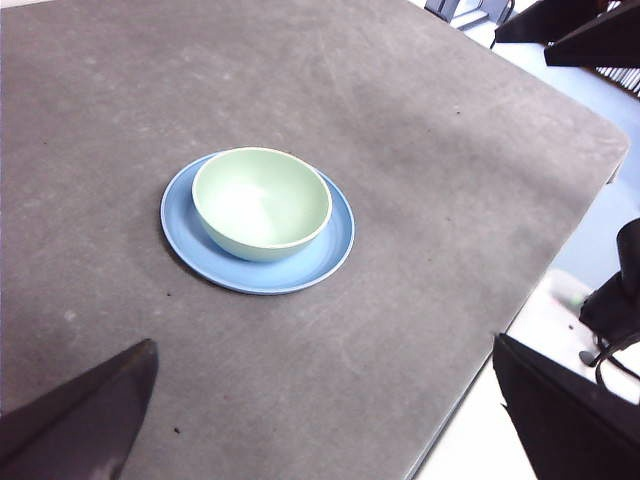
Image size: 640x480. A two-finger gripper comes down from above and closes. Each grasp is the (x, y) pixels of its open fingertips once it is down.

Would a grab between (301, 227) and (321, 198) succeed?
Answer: No

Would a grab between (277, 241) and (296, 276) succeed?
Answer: Yes

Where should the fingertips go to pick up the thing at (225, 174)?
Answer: [[277, 242], [283, 278]]

